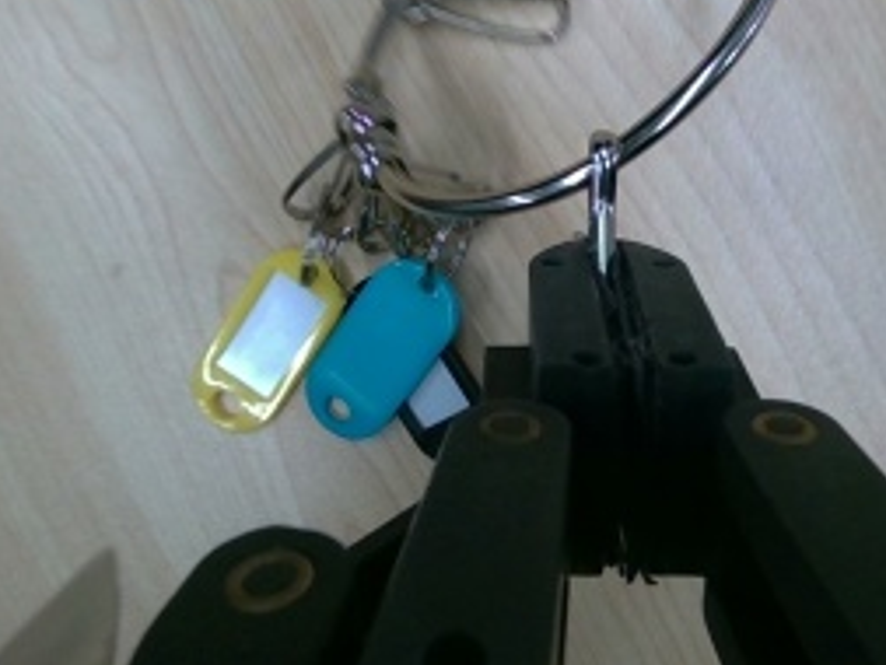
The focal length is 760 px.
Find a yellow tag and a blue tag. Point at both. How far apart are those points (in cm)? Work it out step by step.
Yellow tag: pixel (285, 309), depth ≈ 16.9 cm
Blue tag: pixel (397, 327), depth ≈ 15.7 cm
Difference across the image ≈ 2.7 cm
Depth difference = 16.9 − 15.7 = 1.2 cm
Distance = √(difference across the image² + depth difference²) = √(2.7² + 1.2²) = 3.0 cm
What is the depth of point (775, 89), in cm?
16.1
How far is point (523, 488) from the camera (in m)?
0.065
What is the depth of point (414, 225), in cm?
16.5
